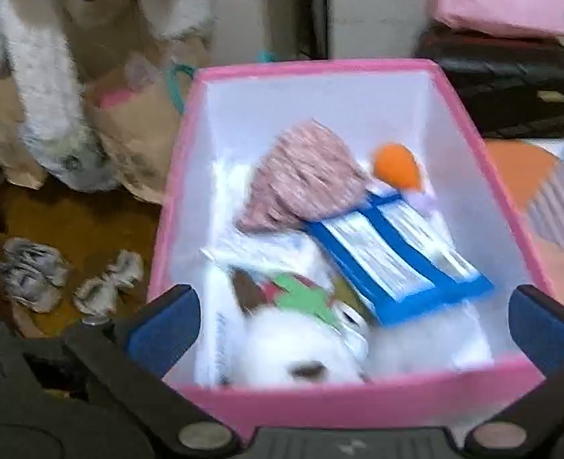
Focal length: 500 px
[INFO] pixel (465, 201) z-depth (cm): 35
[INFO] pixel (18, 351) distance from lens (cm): 8
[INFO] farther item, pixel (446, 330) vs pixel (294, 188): pixel (294, 188)
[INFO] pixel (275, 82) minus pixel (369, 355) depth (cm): 11
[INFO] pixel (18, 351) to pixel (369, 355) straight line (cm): 24
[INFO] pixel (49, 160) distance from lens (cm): 116
